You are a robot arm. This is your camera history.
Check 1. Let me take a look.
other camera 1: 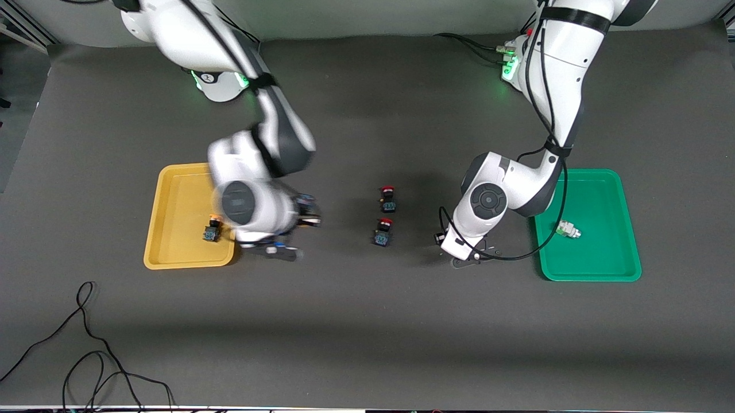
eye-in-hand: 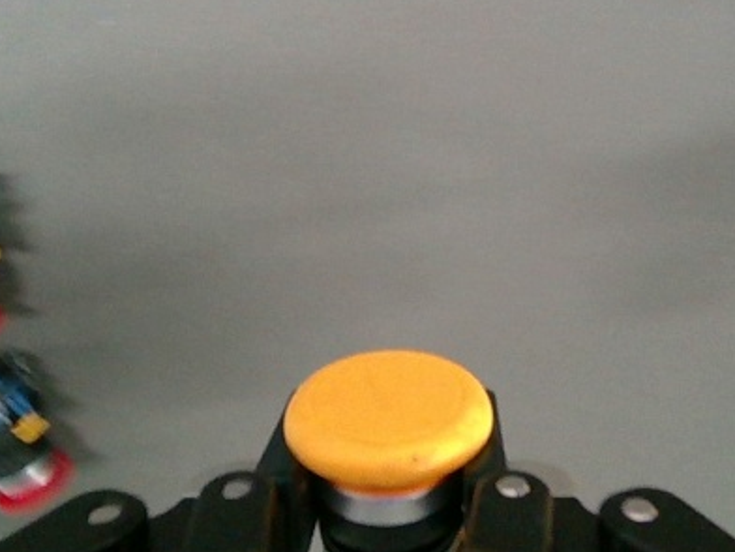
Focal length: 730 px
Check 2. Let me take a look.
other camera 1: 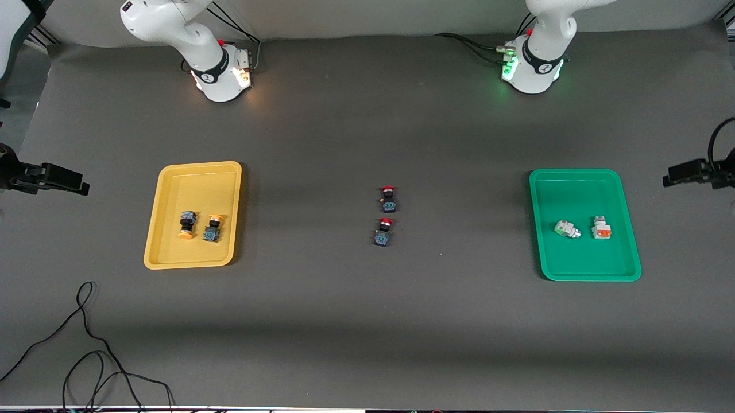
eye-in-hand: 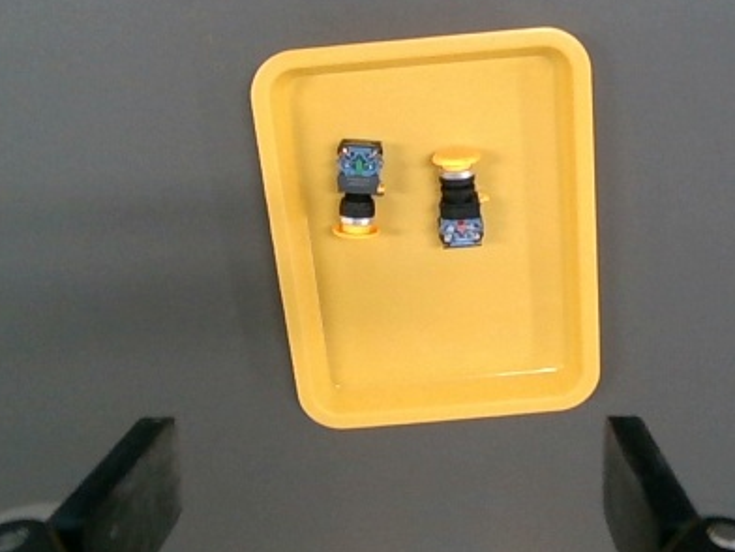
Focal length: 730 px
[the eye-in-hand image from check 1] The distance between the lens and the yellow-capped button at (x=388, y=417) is 12.9cm.
